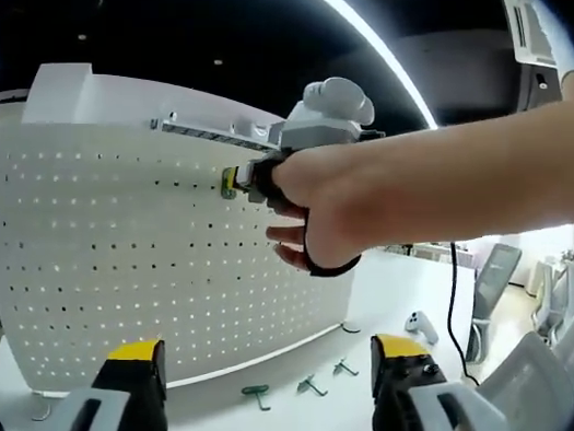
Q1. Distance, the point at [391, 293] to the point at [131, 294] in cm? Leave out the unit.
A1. 89.4

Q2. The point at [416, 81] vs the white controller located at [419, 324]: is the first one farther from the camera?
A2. yes

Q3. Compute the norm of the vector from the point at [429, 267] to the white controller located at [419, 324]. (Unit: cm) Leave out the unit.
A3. 112.3

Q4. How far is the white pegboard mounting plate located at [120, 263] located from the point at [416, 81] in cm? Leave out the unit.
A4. 345.7

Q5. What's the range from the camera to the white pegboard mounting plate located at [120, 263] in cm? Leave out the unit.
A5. 21.5

